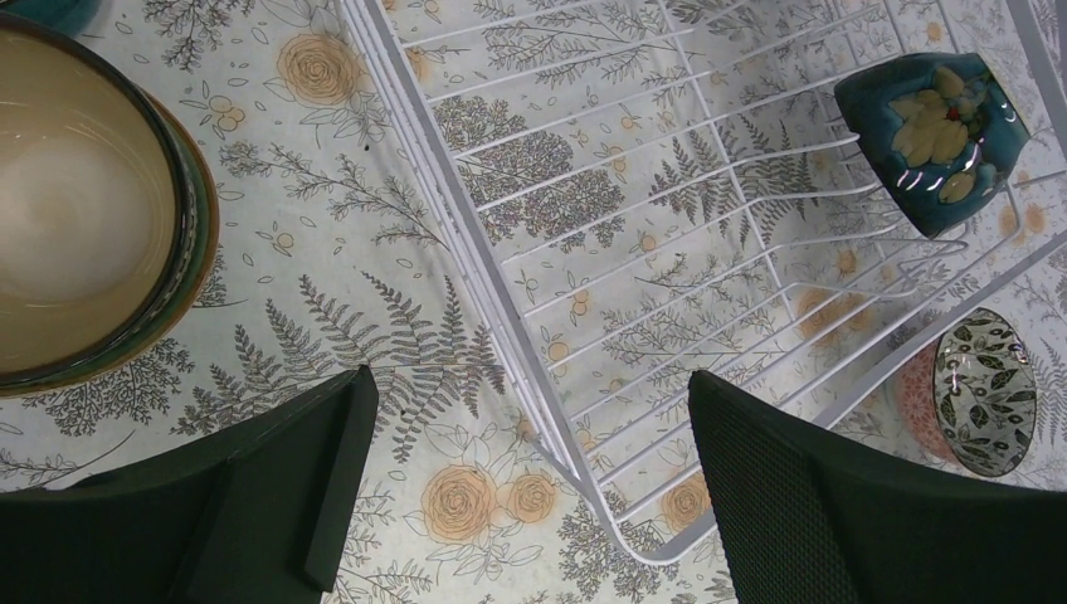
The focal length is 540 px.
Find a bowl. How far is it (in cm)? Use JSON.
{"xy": [98, 204], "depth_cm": 16.6}
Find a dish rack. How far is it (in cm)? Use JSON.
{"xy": [716, 292], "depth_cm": 36.3}
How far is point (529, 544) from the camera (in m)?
0.295
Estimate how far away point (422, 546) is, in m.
0.273
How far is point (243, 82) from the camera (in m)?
0.264
